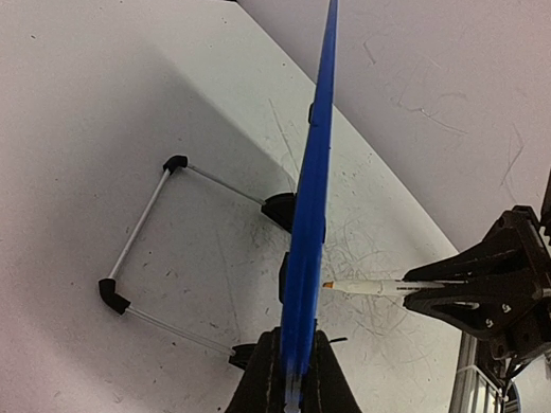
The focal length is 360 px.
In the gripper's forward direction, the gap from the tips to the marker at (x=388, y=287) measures 9 cm.
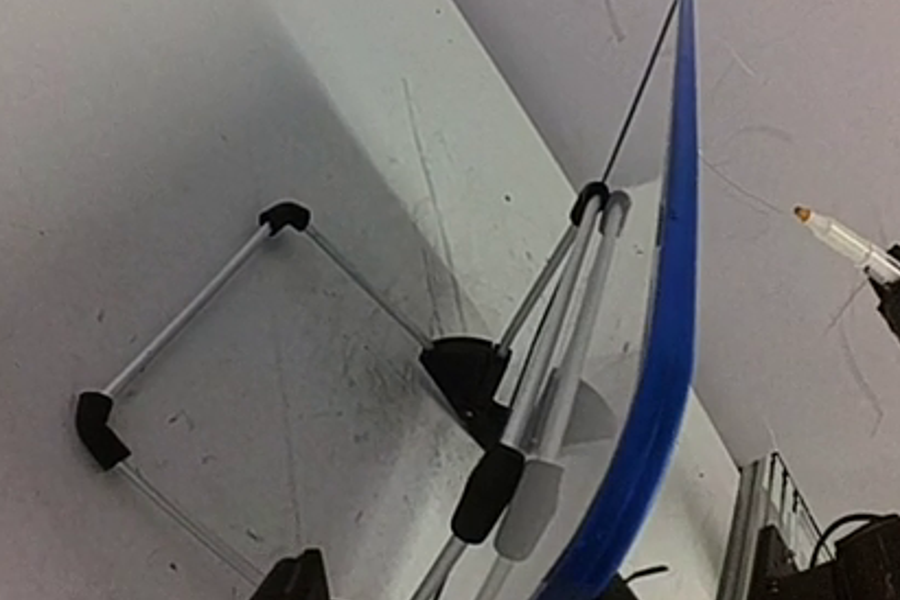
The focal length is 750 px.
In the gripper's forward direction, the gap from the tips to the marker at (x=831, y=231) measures 14 cm.
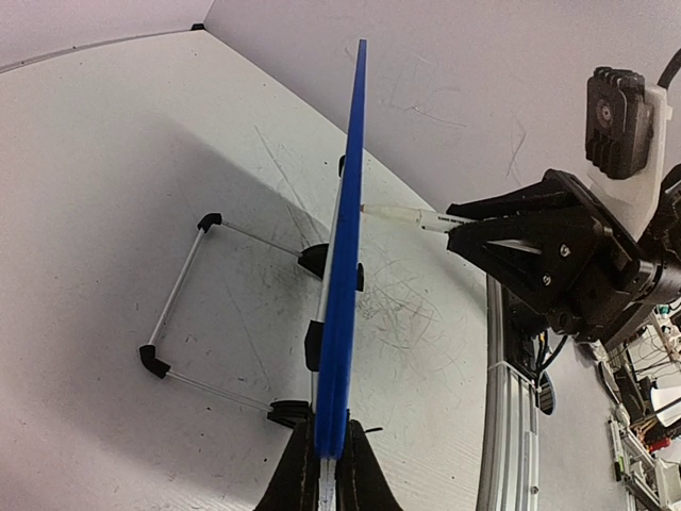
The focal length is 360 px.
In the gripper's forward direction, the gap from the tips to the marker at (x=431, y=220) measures 11 cm.
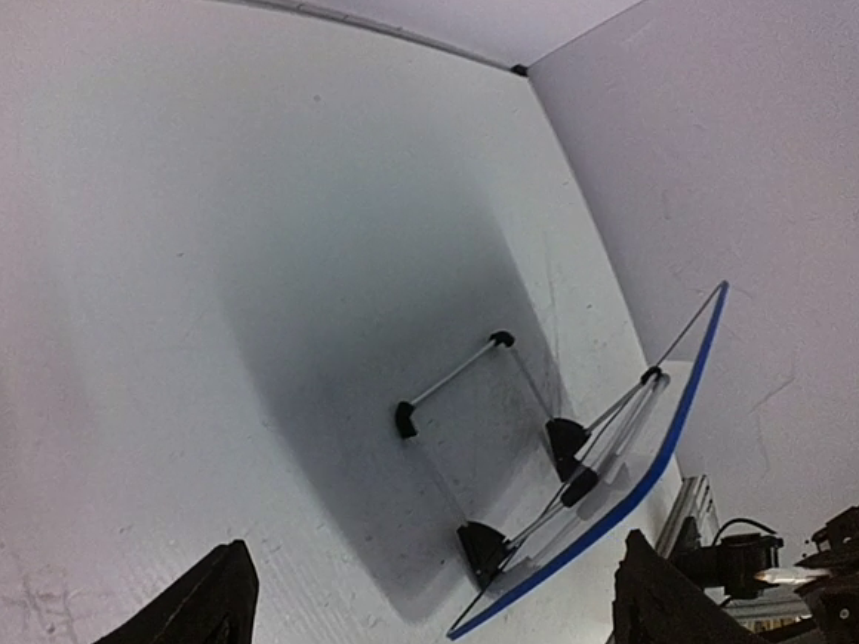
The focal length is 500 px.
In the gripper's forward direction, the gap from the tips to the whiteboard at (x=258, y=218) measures 24 cm.
